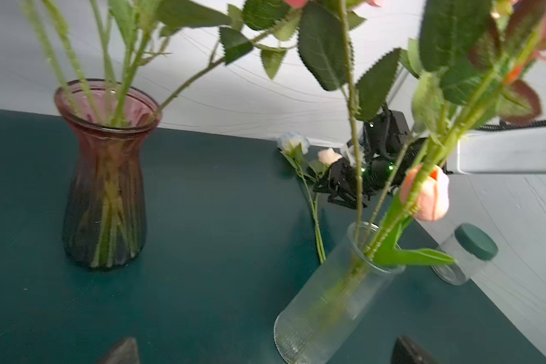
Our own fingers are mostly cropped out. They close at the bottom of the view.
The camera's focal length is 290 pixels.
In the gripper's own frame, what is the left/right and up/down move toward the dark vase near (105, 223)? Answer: 19.2 centimeters left, 10.3 centimeters down
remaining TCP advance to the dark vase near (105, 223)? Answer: 23.6 centimeters
